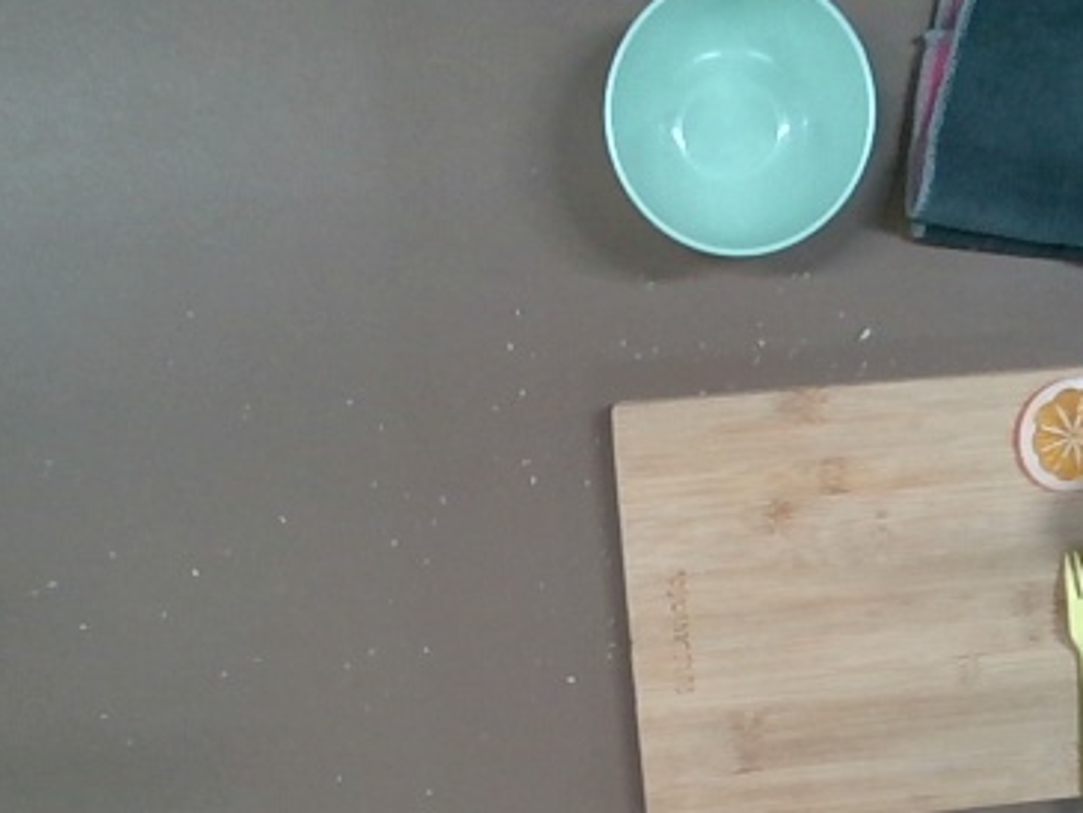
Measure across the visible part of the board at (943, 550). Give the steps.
Actual size ≈ 23.6 cm
Endpoints: (930, 381), (963, 807)
Size in the image = √((963 - 930)² + (807 - 381)²) = 427 px
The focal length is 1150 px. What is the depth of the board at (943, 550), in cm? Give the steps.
Depth = focal length × actual size / size in the image = 1150 × 23.6 / 427 = 63.6 cm
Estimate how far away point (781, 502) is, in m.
0.59
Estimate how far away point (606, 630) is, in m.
0.62
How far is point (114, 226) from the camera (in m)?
0.55
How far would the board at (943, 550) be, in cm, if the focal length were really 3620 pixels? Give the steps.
Depth = focal length × actual size / size in the image = 3620 × 23.6 / 427 = 200.1 cm
